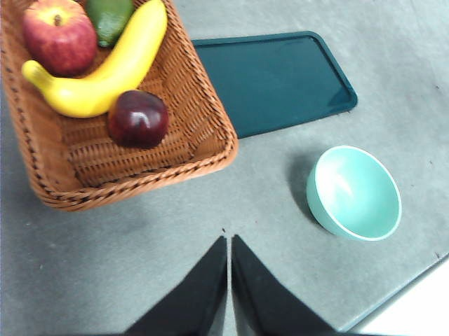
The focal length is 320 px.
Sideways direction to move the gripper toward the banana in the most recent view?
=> left
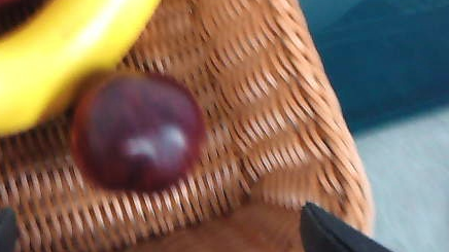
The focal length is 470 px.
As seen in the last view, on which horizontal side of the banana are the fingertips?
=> right
